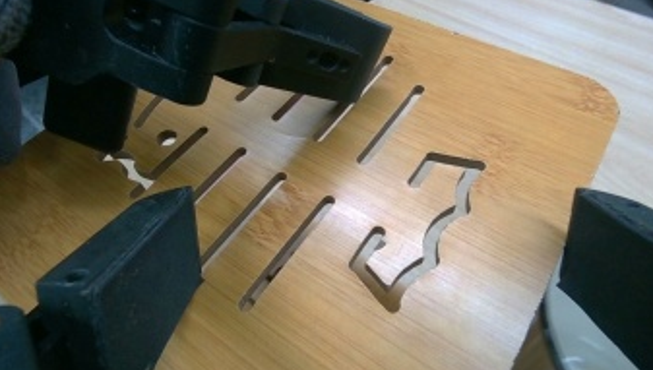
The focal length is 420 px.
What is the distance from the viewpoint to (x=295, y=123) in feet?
0.37

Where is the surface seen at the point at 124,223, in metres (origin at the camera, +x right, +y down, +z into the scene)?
(-0.033, 0.006, 0.071)

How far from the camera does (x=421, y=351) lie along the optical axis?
0.256 ft

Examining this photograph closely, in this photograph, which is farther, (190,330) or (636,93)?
(636,93)

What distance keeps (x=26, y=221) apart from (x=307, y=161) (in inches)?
2.70

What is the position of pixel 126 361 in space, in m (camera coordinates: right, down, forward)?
(-0.030, 0.026, 0.064)

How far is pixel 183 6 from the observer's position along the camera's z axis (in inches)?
2.72

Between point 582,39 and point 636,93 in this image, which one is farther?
point 582,39

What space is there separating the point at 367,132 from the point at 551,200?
0.148 ft

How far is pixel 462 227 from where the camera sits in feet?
0.29

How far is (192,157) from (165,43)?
0.04 m

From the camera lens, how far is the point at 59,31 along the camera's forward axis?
0.07m

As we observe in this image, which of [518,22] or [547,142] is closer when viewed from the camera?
[547,142]

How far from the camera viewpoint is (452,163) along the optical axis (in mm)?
100

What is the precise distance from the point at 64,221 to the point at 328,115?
0.227ft

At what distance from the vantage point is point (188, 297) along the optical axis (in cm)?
8.3

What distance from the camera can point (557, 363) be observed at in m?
0.11

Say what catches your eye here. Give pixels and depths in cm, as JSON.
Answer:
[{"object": "board", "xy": [475, 121], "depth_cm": 10.3}]
